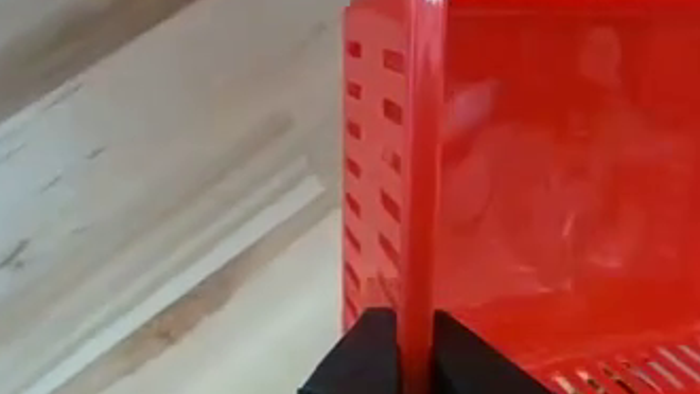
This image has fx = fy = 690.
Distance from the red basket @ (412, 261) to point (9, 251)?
approx 18.3 centimetres

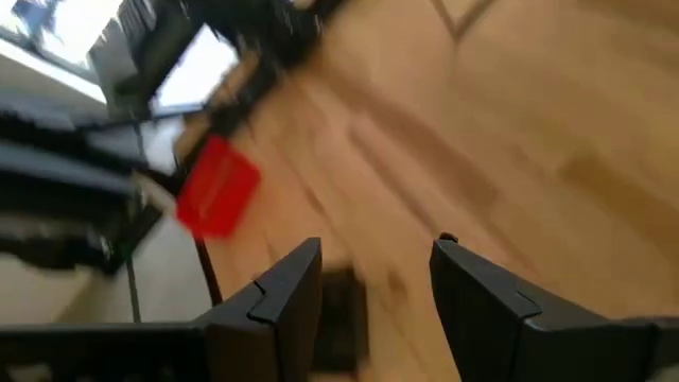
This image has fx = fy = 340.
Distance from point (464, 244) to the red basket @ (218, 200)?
approx 38.8 centimetres

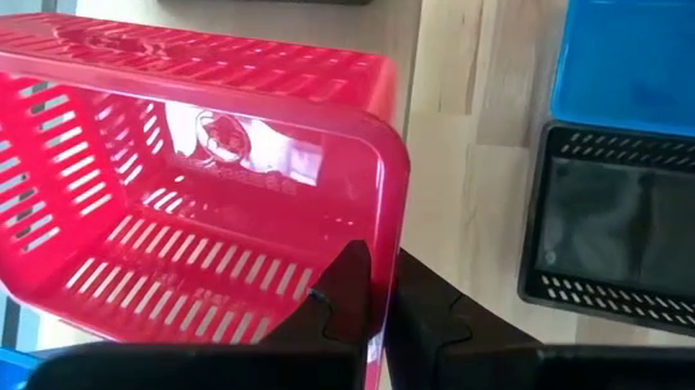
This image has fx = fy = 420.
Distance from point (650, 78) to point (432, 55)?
approx 15.2 centimetres

